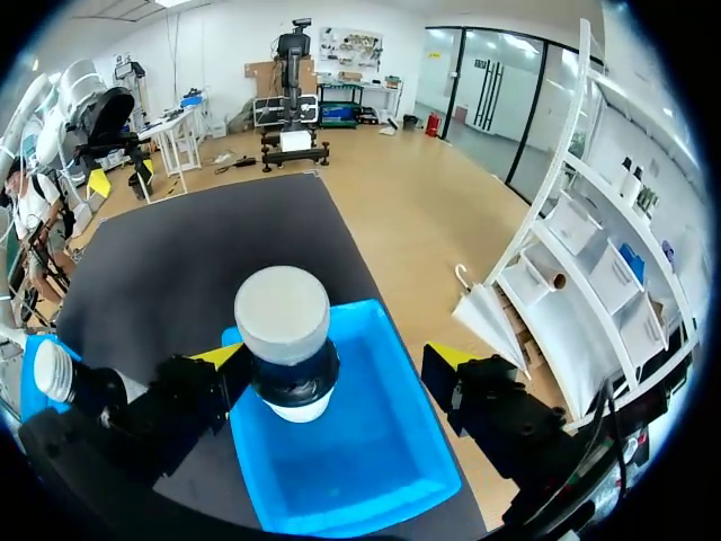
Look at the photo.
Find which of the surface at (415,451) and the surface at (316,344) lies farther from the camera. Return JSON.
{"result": "surface at (415,451)"}

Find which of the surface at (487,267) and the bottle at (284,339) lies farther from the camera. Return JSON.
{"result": "surface at (487,267)"}

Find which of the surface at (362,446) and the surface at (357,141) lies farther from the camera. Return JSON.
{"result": "surface at (357,141)"}

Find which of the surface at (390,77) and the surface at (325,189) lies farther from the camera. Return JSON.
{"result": "surface at (390,77)"}

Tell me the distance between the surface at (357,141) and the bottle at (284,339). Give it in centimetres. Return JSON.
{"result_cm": 329.4}

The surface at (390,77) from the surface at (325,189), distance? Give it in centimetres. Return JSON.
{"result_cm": 438.0}

